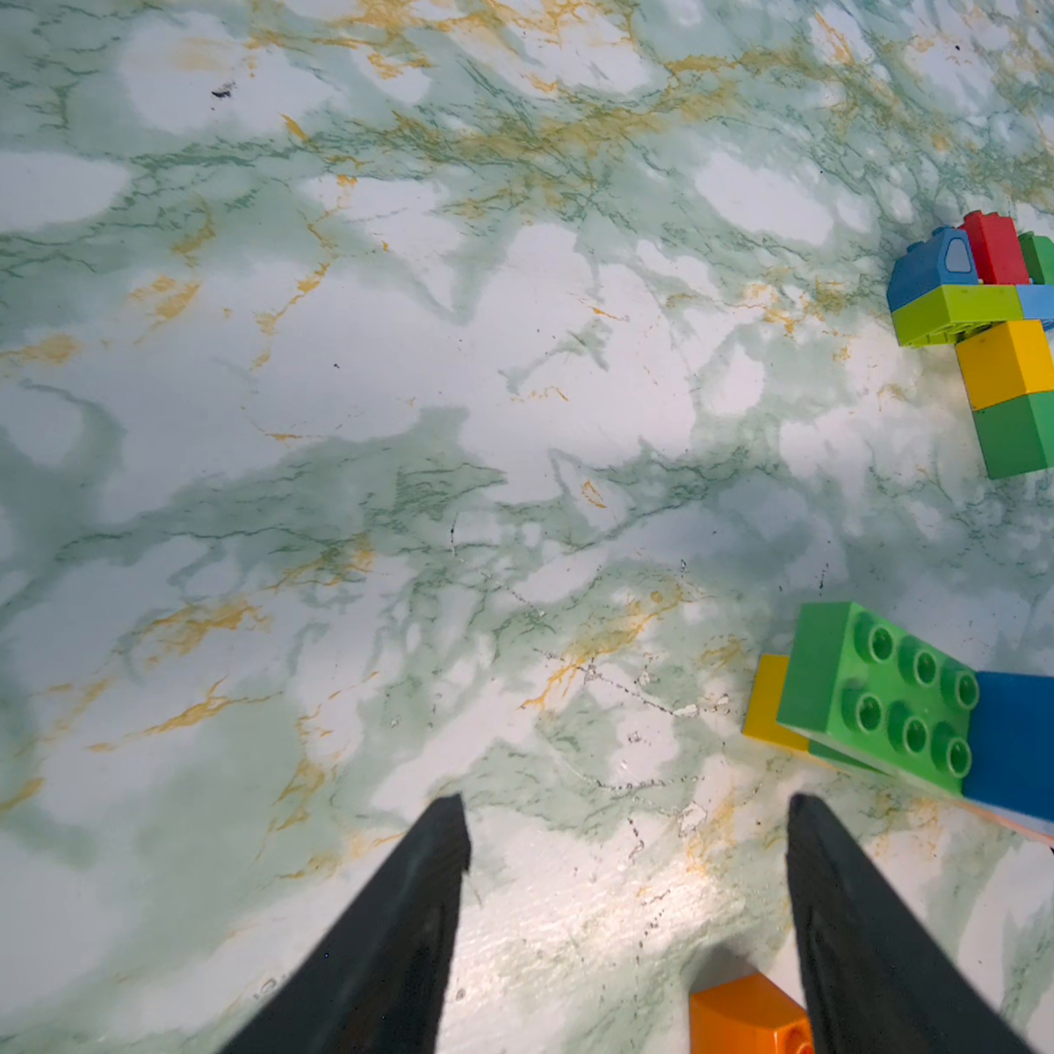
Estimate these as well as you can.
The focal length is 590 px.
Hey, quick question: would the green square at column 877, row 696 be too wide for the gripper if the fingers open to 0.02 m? Yes.
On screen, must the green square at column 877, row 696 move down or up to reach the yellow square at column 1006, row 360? Up.
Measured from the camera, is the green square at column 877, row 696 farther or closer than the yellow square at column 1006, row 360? Closer.
